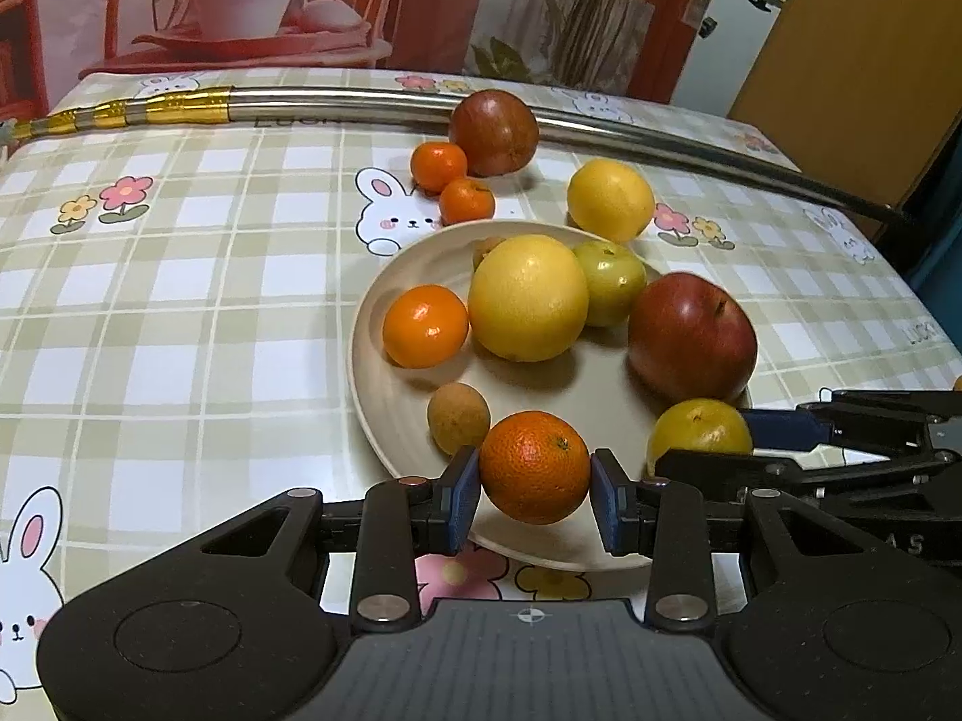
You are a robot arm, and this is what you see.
In the photo, the large yellow citrus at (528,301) appears, relative to the red apple, more to the left.
To place the red apple at the tangerine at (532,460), the robot would have to move it horizontally to the left in the image.
Looking at the image, the red apple is positioned relative to the tangerine in this vertical direction: up.
Sliding the tangerine over to the large yellow citrus would move it in the image in this vertical direction: up.
Pushing the large yellow citrus to the tangerine moves it, in depth from the camera, closer
versus the tangerine, the red apple in camera depth: farther
